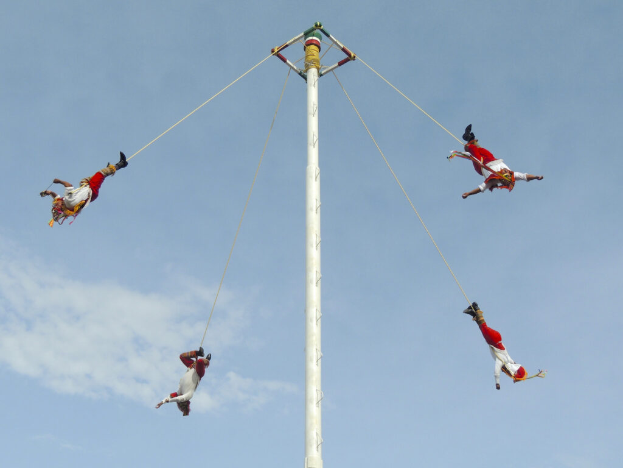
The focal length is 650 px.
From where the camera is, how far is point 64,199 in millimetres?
17656

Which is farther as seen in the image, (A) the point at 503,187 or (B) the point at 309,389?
(A) the point at 503,187

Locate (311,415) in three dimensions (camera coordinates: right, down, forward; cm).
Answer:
(1, 435, 1555)

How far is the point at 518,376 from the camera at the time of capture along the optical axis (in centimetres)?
1806

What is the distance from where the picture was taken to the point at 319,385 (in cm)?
1596

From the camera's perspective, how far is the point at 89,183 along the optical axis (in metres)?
18.5

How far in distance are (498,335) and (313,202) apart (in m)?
6.55

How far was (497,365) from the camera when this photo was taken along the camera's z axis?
18.3 meters

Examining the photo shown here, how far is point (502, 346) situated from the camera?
18.6 meters

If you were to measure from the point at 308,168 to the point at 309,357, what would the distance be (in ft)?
18.7

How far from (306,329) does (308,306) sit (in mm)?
620

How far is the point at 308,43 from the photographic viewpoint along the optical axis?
2117cm

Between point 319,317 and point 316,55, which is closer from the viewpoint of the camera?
point 319,317

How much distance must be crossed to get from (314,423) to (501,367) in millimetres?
6041

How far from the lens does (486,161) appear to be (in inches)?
787

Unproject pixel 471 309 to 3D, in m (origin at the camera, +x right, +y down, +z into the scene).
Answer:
(4.76, 2.24, 19.36)

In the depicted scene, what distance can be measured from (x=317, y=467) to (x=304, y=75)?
1210 centimetres

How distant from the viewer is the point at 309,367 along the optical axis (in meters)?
16.1

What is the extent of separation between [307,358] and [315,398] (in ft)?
3.38

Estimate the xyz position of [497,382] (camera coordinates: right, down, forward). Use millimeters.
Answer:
(5169, 4120, 18062)
